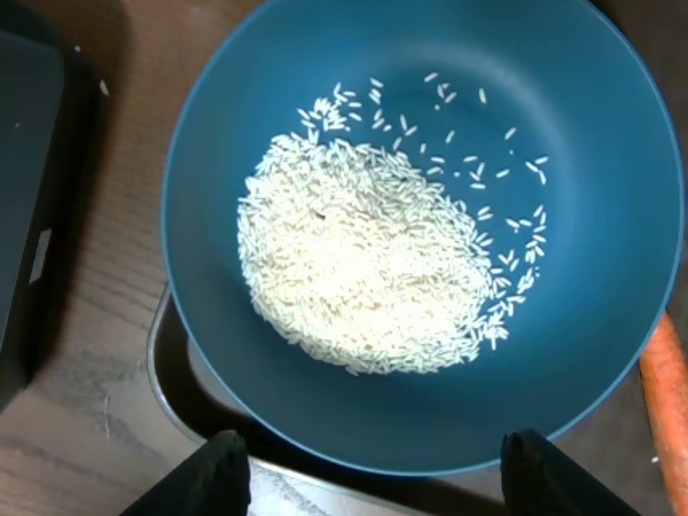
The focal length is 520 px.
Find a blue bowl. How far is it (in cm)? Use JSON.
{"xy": [513, 37], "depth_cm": 21.6}
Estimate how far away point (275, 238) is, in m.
0.233
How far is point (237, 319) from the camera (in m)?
0.225
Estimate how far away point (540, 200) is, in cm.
24.5
